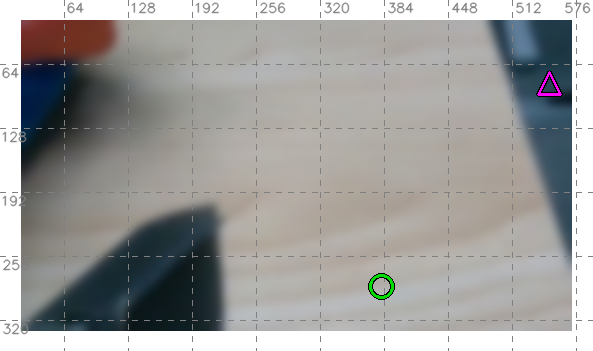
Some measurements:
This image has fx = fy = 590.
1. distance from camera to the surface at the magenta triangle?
about 131.9 cm
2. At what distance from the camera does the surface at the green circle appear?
about 15.9 cm
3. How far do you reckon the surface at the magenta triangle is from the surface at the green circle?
about 131.5 cm
